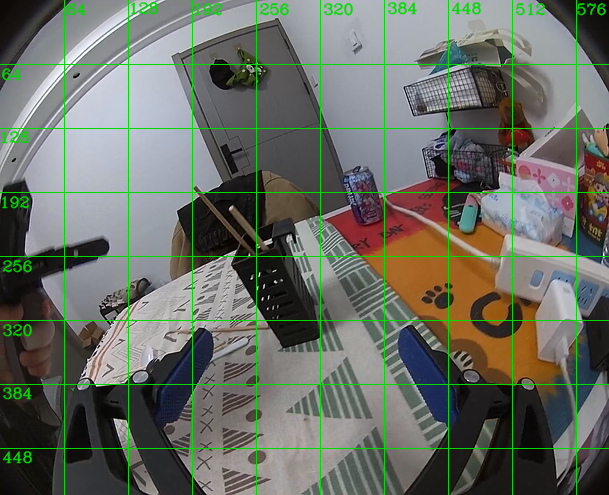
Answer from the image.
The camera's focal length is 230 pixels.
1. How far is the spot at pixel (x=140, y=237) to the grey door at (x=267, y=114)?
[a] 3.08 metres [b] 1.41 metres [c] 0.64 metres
b
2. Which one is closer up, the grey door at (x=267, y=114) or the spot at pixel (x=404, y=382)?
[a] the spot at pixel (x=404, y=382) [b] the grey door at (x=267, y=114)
a
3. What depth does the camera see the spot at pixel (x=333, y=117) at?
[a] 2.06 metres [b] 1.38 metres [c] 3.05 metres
b
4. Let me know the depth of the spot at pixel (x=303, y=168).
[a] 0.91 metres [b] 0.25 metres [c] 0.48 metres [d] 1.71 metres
d
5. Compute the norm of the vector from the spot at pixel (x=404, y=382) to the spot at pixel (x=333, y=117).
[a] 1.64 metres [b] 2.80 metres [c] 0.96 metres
a
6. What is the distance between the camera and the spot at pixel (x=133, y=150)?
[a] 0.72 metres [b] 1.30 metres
b
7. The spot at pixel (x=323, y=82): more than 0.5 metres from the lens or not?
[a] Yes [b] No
a
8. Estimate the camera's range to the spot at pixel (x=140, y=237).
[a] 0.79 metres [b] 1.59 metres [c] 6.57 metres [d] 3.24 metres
b
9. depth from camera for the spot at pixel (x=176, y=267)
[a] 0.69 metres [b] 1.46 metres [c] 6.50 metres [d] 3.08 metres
a
